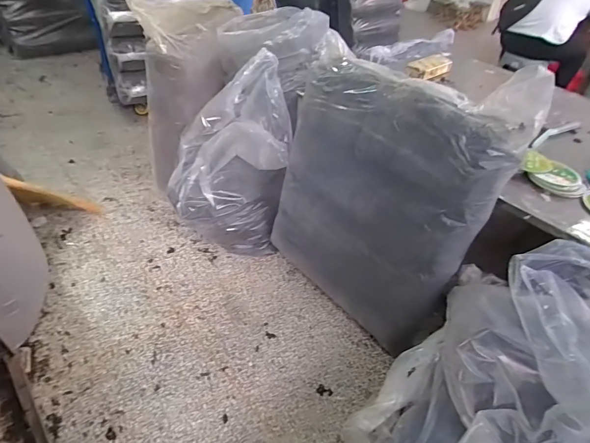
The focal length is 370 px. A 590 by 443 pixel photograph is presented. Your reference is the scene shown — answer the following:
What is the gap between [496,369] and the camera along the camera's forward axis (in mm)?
866

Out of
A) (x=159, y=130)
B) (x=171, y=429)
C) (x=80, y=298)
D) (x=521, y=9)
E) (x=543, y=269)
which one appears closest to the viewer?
(x=543, y=269)

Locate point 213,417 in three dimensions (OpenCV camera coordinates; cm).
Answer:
(-26.9, 64.3, 121.2)

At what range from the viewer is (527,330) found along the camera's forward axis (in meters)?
0.869

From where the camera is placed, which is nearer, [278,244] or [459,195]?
[459,195]

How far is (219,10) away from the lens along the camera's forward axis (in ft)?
5.917

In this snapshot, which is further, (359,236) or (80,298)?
(80,298)

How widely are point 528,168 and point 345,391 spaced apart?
96.0 cm

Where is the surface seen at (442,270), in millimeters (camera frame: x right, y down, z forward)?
(455, 151, 1140)

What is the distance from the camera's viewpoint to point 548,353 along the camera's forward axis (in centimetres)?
82.0

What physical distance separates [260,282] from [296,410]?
0.568 m

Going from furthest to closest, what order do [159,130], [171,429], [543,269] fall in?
[159,130]
[171,429]
[543,269]

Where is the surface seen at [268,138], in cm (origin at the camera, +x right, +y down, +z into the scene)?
(-11.2, -34.8, 154.2)

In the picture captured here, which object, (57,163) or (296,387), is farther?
(57,163)

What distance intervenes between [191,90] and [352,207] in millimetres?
939

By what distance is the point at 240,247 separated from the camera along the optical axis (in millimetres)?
1714

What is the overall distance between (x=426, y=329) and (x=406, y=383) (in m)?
0.405

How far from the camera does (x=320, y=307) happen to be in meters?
1.556

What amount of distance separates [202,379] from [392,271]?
0.767 m

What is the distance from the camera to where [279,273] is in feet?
5.526

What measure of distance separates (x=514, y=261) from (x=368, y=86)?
2.088 feet

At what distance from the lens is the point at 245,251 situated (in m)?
1.754

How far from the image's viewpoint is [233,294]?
1585 millimetres
